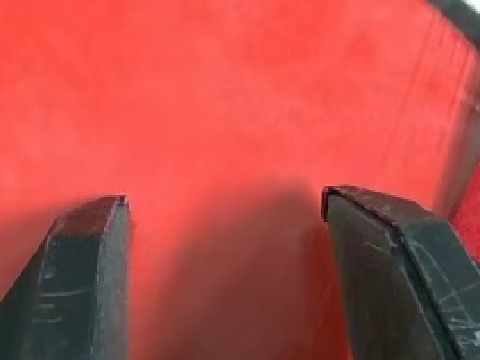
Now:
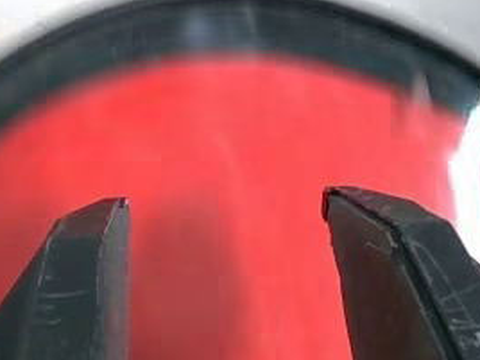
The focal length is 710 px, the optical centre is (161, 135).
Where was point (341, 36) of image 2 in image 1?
moved
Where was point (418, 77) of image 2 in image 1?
moved
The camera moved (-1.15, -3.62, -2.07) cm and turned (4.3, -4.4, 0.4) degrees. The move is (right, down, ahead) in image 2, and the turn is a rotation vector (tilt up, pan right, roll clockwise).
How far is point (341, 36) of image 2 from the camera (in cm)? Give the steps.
Match in image 1: it moved, so can't triangulate
Depth ≈ 15.8 cm
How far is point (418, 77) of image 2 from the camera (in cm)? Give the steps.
Match in image 1: it moved, so can't triangulate
Depth ≈ 15.7 cm
